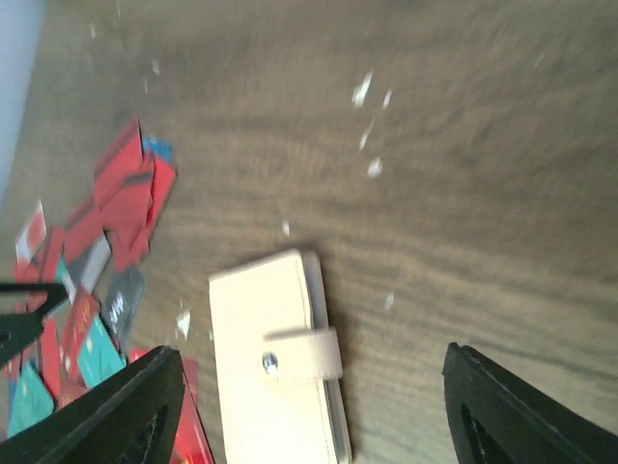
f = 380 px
What does the tan strap measure across? Report lengths in m.
About 0.022 m
Measure how far the tan strap at (x=305, y=355) and the red card at (x=84, y=308) are from each other. Report lengths in m.
About 0.282 m
